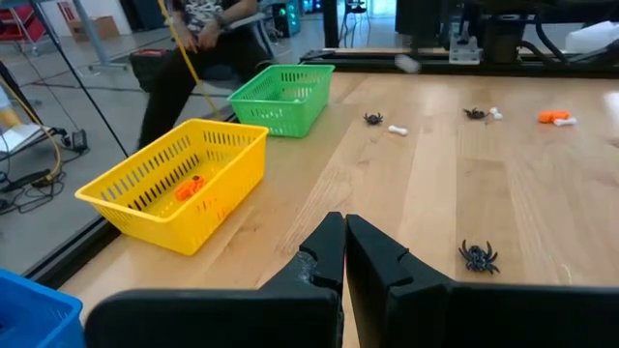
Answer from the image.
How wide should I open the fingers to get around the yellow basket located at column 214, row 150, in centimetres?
15.6 centimetres
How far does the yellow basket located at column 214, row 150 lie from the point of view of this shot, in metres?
0.370 metres
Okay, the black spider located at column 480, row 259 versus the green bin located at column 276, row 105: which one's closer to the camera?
The black spider
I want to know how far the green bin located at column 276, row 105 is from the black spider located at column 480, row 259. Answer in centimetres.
28.3 centimetres
